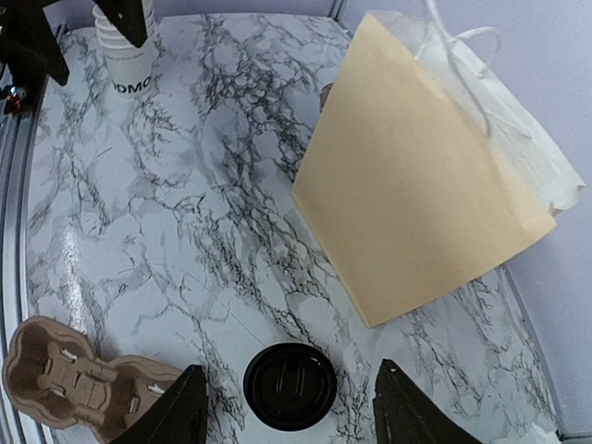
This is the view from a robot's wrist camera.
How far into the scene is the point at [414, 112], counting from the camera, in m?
The depth is 0.208 metres.
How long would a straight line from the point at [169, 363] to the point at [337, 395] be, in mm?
~189 millimetres
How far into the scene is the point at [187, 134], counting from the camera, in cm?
Approximately 44.8 centimetres.
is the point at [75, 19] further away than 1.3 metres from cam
no
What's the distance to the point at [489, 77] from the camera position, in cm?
23.0 centimetres, roughly.
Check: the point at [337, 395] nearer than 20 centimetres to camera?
no
